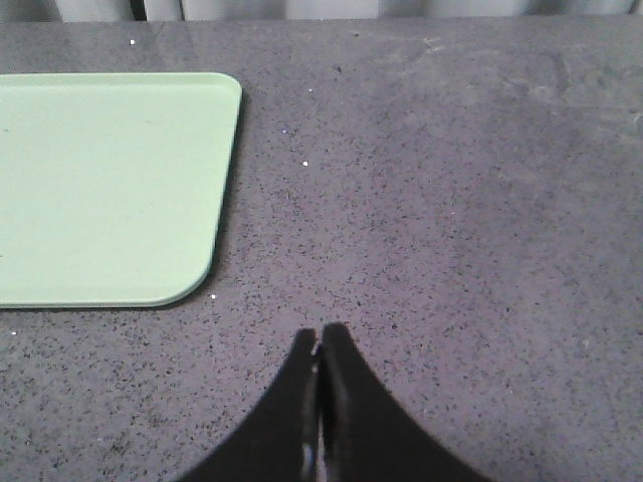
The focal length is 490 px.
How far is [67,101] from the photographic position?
0.466 meters

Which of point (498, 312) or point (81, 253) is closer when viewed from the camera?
point (498, 312)

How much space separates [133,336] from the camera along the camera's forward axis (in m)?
0.306

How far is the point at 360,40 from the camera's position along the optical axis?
0.543 m

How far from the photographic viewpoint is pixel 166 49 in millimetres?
534

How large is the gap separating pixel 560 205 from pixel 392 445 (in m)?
0.353

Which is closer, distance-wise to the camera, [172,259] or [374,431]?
[374,431]

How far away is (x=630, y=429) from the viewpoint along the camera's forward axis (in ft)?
0.870

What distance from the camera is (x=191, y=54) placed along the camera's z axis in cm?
52.7

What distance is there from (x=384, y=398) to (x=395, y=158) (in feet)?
1.137

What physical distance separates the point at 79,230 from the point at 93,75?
19.7 centimetres

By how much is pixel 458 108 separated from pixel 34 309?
37.6 cm

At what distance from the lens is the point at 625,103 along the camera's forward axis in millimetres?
456

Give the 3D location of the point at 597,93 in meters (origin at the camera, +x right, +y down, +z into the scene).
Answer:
(0.261, -0.127, 0.468)

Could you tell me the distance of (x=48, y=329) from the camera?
31.0cm

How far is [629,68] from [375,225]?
1.102 ft

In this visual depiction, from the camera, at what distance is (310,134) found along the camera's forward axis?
43.6cm

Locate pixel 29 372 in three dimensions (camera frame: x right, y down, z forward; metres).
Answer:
(-0.169, 0.083, 0.292)

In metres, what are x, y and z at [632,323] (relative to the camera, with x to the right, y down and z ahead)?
(0.193, 0.058, 0.307)

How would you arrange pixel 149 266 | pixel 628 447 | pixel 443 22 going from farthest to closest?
pixel 443 22, pixel 149 266, pixel 628 447

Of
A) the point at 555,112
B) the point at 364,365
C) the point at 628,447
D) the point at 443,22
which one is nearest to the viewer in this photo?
the point at 364,365

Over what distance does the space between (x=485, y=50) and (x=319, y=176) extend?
0.259 meters

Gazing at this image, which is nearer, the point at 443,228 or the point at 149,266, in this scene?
the point at 149,266
